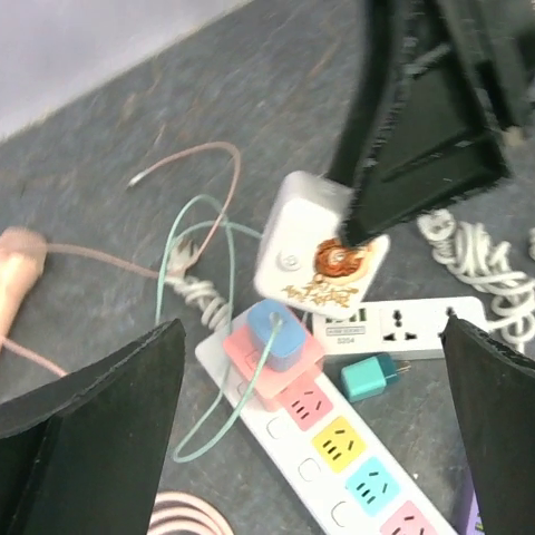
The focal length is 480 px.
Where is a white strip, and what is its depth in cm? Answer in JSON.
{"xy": [399, 327], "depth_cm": 44.0}
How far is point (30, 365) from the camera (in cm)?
44.7
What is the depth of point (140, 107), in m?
0.593
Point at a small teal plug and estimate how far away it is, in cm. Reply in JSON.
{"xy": [368, 376], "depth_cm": 41.2}
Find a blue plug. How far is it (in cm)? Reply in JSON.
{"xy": [274, 331], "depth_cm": 32.4}
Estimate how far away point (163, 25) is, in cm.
64.1
